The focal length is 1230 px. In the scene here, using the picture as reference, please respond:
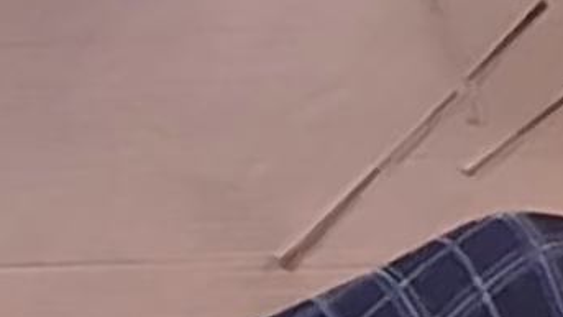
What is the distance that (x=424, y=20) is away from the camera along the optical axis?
0.79m

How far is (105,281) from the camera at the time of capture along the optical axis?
0.73m

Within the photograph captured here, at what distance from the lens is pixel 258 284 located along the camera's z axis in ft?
2.34

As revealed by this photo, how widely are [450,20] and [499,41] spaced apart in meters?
0.04

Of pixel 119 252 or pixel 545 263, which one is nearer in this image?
pixel 545 263

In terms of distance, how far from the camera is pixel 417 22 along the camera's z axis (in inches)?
31.12

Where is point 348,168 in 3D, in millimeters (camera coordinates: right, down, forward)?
(40, 6, 743)

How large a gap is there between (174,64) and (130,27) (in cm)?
4.2

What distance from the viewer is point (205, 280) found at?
720 millimetres

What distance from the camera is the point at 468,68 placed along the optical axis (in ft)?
2.52

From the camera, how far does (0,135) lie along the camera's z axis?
79.7cm

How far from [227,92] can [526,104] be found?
186 millimetres

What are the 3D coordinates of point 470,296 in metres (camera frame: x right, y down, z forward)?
(0.081, 0.059, 0.527)

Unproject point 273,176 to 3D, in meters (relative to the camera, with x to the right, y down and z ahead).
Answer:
(-0.005, 0.011, 0.749)

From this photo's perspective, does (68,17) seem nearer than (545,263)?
No

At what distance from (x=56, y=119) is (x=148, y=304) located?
14.6cm

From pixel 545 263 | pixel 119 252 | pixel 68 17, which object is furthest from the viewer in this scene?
pixel 68 17

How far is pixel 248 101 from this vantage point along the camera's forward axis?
0.78 meters

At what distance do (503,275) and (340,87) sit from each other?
0.27 m

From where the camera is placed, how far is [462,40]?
2.551ft

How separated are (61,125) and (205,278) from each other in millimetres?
149

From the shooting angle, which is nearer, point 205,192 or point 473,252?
point 473,252

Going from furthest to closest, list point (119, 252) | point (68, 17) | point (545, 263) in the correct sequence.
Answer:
point (68, 17) > point (119, 252) > point (545, 263)
